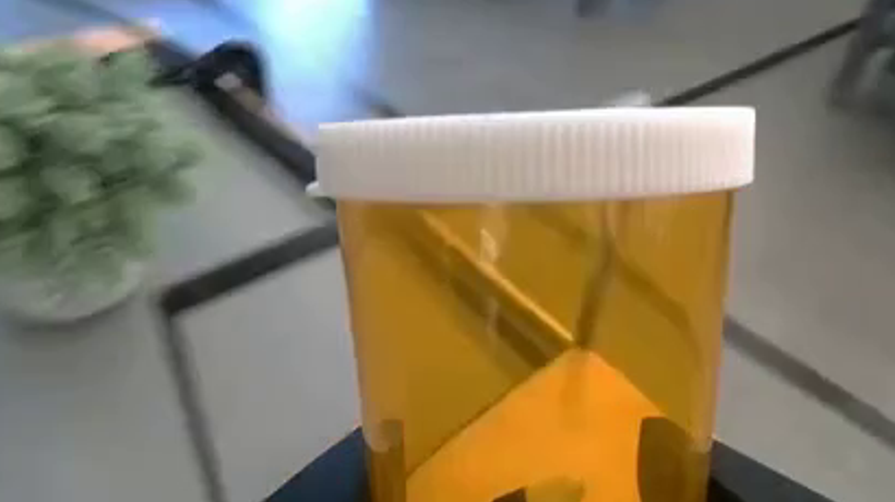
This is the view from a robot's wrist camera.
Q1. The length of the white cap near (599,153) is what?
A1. 1.6 inches

